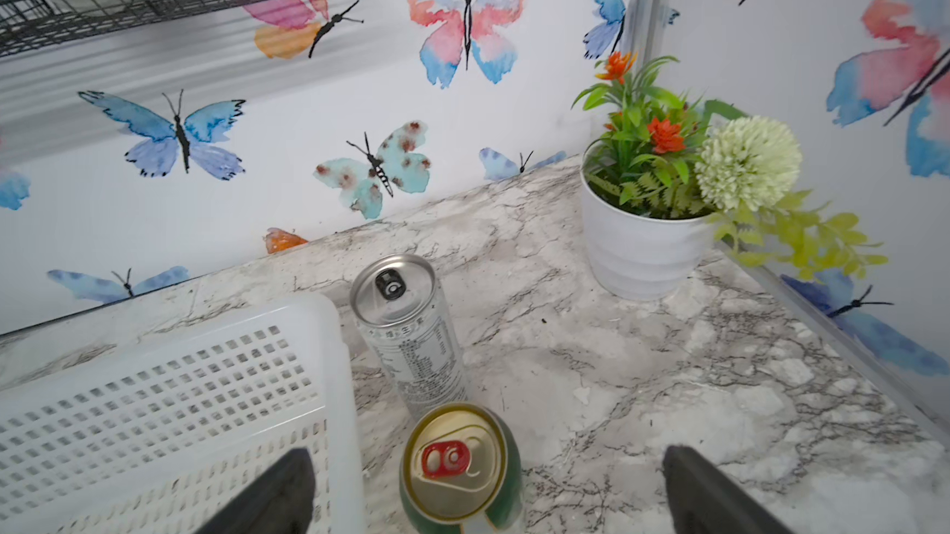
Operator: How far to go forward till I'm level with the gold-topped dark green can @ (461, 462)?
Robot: Around 5.9 centimetres to go.
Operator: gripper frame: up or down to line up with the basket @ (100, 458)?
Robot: To aim directly at the basket @ (100, 458), the end effector must shift, in its own frame, down.
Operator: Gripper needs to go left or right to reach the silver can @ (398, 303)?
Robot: Should be left.
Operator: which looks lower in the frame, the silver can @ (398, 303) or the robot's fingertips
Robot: The robot's fingertips are lower in the frame.
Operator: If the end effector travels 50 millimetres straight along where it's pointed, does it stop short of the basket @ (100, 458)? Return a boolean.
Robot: true
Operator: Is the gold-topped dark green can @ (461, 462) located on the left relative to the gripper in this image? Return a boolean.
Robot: true
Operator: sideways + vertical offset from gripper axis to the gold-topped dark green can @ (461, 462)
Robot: Move 1.0 centimetres to the left and 7.6 centimetres down.
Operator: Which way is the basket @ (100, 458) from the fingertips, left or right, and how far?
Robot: About 29.8 centimetres to the left, I think.
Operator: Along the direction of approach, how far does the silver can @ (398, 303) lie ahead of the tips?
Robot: Roughly 12.1 centimetres ahead of the tips.
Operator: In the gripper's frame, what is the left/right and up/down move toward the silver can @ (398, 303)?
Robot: Aligning the claw with the silver can @ (398, 303) in the tool frame takes 4.9 centimetres to the left and 2.8 centimetres down.
